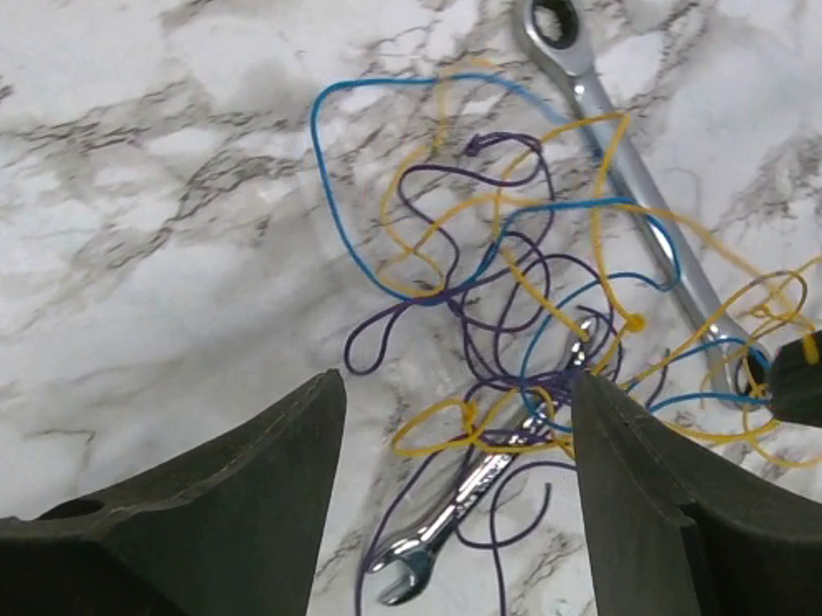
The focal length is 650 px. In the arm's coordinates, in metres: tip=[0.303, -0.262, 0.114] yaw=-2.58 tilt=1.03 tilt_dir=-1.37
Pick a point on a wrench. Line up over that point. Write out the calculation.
Wrench: at (563, 55)
Going straight down, the gripper lands at: (336, 376)
Gap right in the picture ≈ 0.091 m
Gap up in the picture ≈ 0.134 m
Picture right, in the arm's axes = (cos(yaw), sin(yaw)) = (cos(-2.58), sin(-2.58)) = (-0.846, -0.533)
Picture up, in the arm's axes = (-sin(yaw), cos(yaw)) = (0.533, -0.846)
Move = gap right × picture right + gap up × picture up = 0.091 × (-0.846, -0.533) + 0.134 × (0.533, -0.846) = (-0.006, -0.162) m
Goal = tip + move = (0.303, -0.262) + (-0.006, -0.162) = (0.297, -0.424) m
Length of the move = √((-0.006)² + (-0.162)²) = 0.162 m
Already lined up (within 0.02 m)? 0.162 ≥ 0.02, so no
